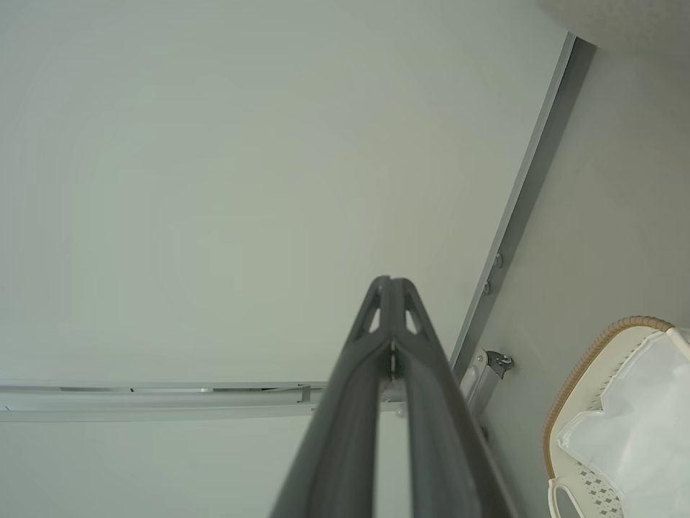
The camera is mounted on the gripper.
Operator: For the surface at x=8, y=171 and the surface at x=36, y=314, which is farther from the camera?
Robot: the surface at x=36, y=314
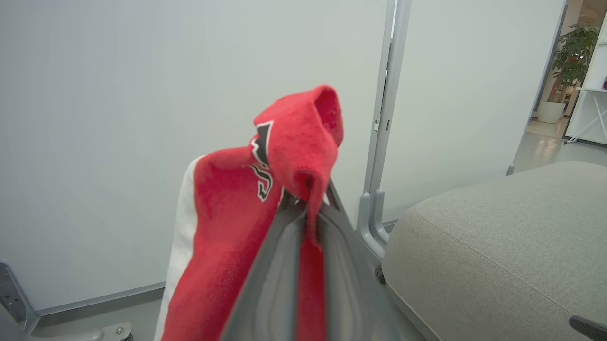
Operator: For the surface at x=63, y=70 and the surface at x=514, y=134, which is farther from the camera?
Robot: the surface at x=514, y=134
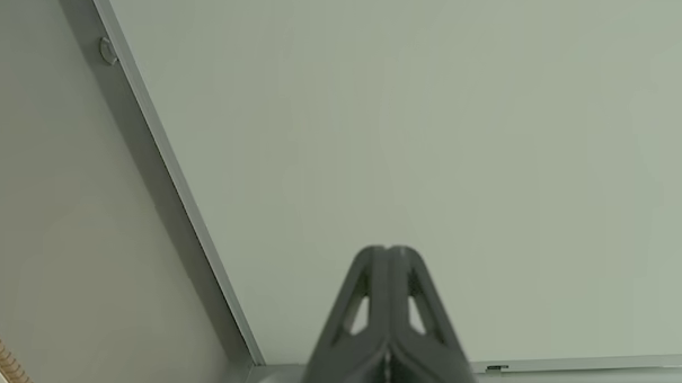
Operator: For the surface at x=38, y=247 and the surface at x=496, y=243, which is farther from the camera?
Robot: the surface at x=496, y=243
